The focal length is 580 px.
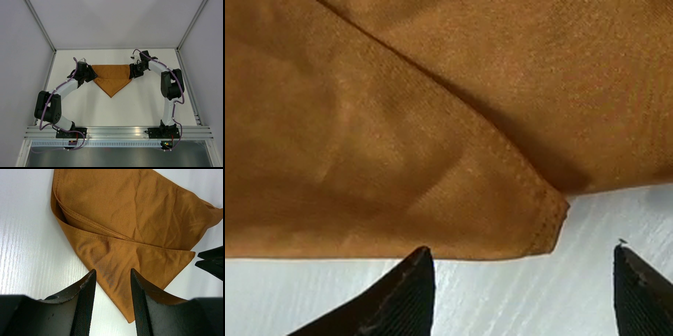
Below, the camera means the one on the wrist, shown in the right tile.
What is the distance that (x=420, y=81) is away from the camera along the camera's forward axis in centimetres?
17.9

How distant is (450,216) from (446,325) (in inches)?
2.08

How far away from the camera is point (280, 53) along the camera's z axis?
8.13 inches

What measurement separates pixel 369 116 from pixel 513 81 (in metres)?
0.052

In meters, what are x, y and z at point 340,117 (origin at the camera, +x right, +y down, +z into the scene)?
(-0.035, -0.017, 0.198)

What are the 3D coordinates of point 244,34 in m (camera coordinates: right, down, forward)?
(-0.071, -0.047, 0.214)

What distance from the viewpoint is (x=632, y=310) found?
11.8cm

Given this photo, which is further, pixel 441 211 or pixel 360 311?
pixel 441 211

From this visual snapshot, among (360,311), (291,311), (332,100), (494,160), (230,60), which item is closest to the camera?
(360,311)

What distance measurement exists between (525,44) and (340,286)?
0.442 feet

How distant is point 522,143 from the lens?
0.558 ft

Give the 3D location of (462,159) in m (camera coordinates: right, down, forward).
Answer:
(0.005, -0.003, 0.178)

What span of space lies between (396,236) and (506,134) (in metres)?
0.058

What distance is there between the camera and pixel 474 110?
0.570 feet

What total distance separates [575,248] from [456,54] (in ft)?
0.229

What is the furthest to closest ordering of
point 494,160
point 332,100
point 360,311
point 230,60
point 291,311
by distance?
point 291,311, point 230,60, point 332,100, point 494,160, point 360,311

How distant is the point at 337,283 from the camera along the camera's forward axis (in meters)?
0.243

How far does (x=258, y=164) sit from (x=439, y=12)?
0.328 feet

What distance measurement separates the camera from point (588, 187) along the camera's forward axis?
16.5 cm

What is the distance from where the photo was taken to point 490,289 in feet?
0.658

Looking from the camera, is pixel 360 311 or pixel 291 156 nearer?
pixel 360 311

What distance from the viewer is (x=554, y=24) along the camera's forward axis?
153 mm

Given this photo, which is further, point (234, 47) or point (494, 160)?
point (234, 47)
